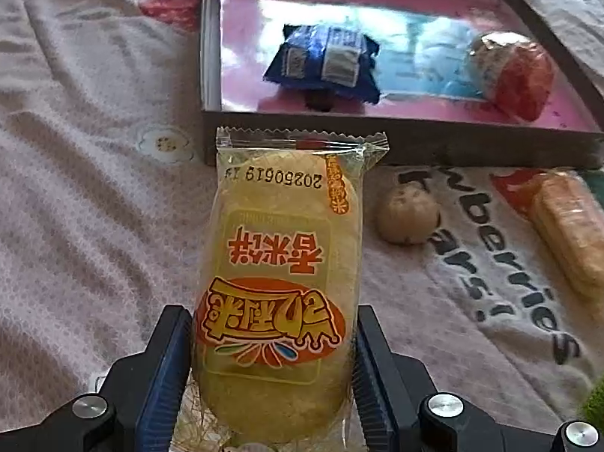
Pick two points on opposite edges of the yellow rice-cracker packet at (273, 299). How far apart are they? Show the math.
Actual size ≈ 3.8 cm
Opposite edges: (200, 293), (356, 306)
Apparent size = √((356 − 200)² + (306 − 293)²) = 157 px
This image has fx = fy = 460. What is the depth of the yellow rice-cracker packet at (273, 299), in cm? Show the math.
Depth = focal length × actual size ÷ apparent size = 460 × 3.8 ÷ 157 = 11.1 cm
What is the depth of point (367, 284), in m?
0.212
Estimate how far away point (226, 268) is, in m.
0.112
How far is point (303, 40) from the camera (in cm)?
28.4
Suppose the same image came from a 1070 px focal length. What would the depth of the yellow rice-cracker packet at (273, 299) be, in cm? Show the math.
Depth = focal length × actual size ÷ apparent size = 1070 × 3.8 ÷ 157 = 25.9 cm
